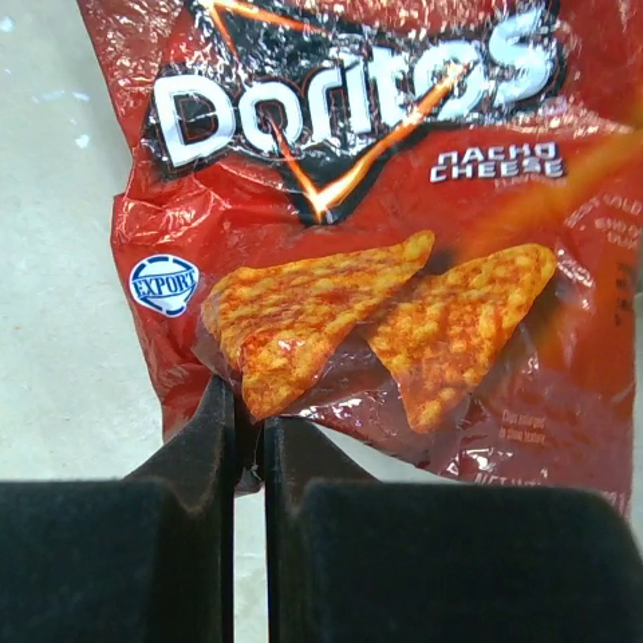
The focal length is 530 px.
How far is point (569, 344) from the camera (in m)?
0.125
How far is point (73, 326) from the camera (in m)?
0.271
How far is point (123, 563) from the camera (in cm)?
3.2
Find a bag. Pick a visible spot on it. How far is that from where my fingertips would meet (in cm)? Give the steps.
Where the fingertips would meet: pixel (251, 384), depth ~ 15.0 cm
Bag: pixel (378, 215), depth ~ 15.6 cm
Forward = object depth - fingertip depth = 15.6 - 15.0 = 0.6 cm
Right of the fingertips ~ 3.8 cm
Down from the fingertips ~ -4.9 cm
Distance = sqrt(forward**2 + right**2 + down**2) = sqrt(0.6**2 + 3.8**2 + (-4.9)**2) = 6.2 cm
